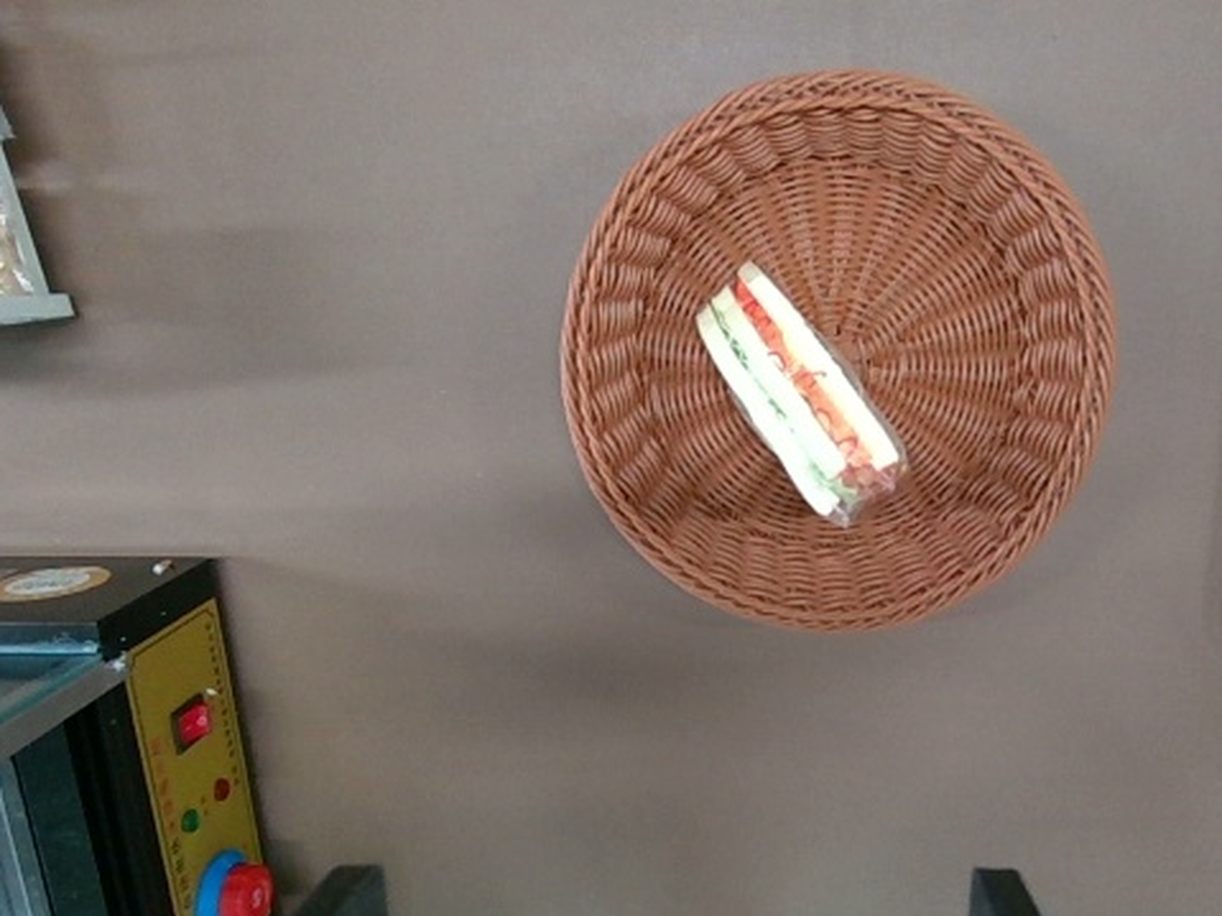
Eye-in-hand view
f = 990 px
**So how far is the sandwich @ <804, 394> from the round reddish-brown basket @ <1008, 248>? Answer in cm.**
15.3 cm

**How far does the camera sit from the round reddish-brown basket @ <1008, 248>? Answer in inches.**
21.3 in

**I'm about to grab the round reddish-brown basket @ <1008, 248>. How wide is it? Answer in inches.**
11.5 in

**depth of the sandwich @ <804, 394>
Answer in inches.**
19.2 in

